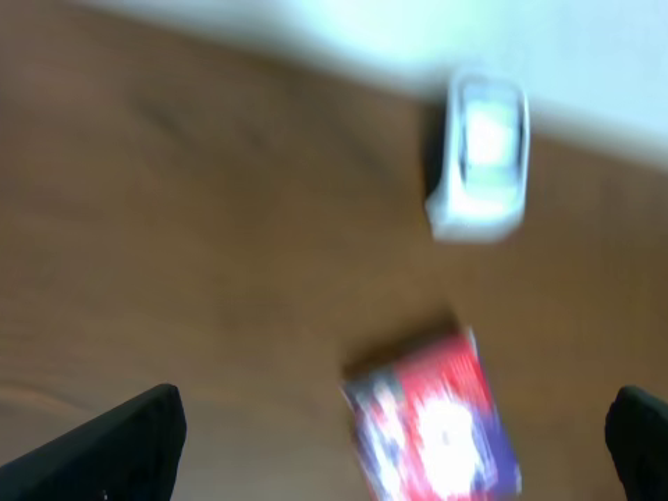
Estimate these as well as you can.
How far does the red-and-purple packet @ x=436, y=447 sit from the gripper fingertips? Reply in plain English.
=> The gap between the jaw tips and the red-and-purple packet @ x=436, y=447 is about 11.9 in.
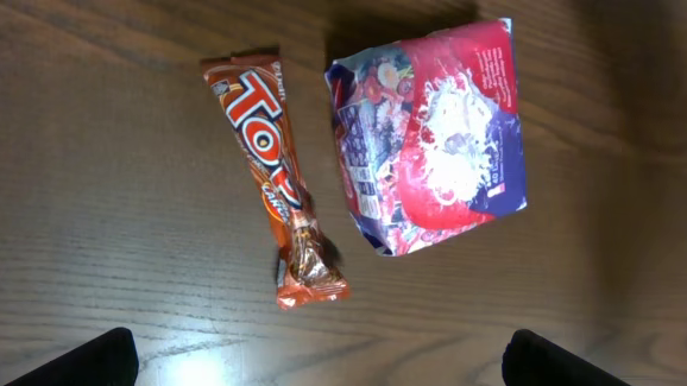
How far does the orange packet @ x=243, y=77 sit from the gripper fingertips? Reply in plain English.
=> The gap between the jaw tips and the orange packet @ x=243, y=77 is about 7.4 in.
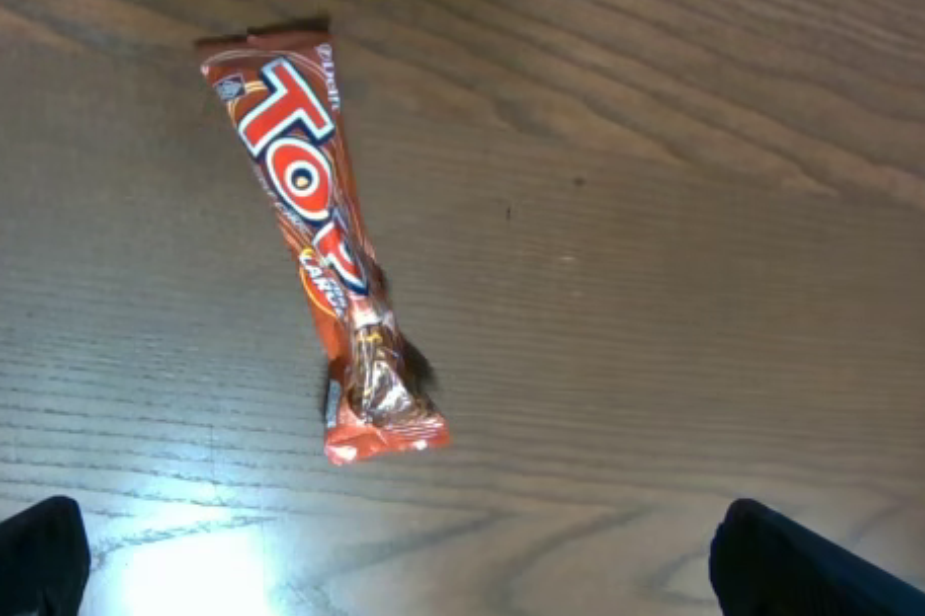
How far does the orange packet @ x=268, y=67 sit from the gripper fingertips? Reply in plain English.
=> The gap between the jaw tips and the orange packet @ x=268, y=67 is about 7.4 in.
